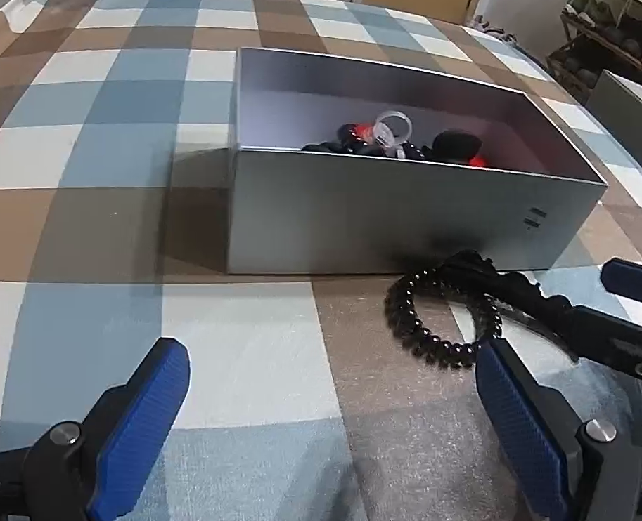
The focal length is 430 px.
| distance from the checked tablecloth at (65,203) to the silver open box at (402,218) | 164 millimetres |
| the silver open box at (402,218) camera depth | 175 millimetres |
| viewer distance to the checked tablecloth at (65,203) | 190 millimetres |
| dist point (182,481) to point (30,322) | 89 millimetres |
| sensor-to-point (466,307) distance | 199 millimetres |
